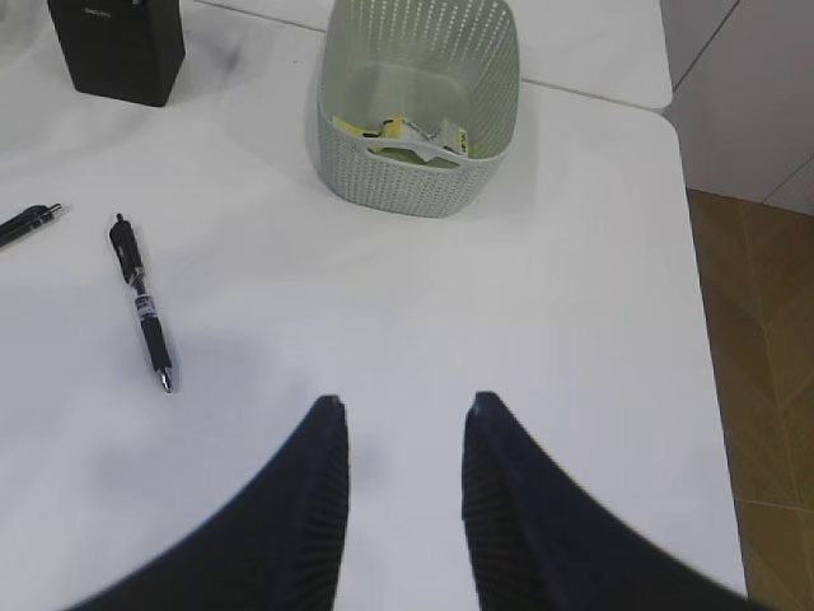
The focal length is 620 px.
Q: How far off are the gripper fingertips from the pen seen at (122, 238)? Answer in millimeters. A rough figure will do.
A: 396
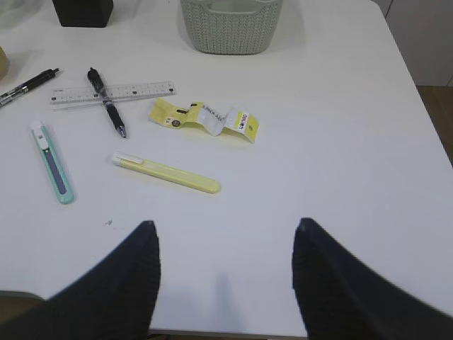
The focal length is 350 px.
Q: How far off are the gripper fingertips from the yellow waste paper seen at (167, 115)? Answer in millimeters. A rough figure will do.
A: 354
